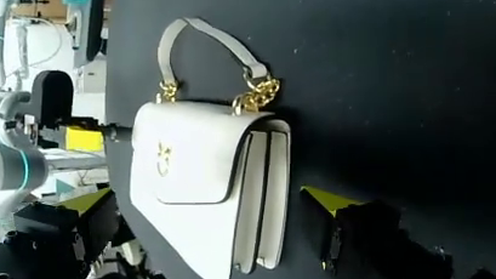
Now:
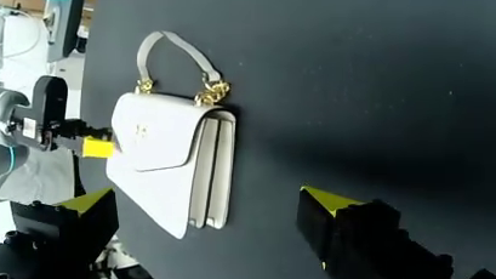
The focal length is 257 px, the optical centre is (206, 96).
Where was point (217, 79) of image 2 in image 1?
[264, 74]
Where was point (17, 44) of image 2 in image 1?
[40, 52]
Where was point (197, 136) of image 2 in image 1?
[239, 159]
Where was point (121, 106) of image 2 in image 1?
[141, 119]
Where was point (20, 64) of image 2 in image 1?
hidden
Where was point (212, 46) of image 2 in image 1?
[251, 30]
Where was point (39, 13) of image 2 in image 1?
[61, 20]
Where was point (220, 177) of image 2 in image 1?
[272, 205]
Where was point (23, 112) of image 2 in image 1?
moved
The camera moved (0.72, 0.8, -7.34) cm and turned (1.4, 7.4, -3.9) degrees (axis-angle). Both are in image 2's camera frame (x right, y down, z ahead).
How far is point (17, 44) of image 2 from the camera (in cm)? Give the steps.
Match in image 1: (40, 52)
Lens distortion: too large to triangulate
Depth by eye ≈ 195.4 cm
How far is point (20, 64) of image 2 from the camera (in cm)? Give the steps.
Match in image 1: hidden, so can't triangulate
Depth by eye ≈ 197.8 cm
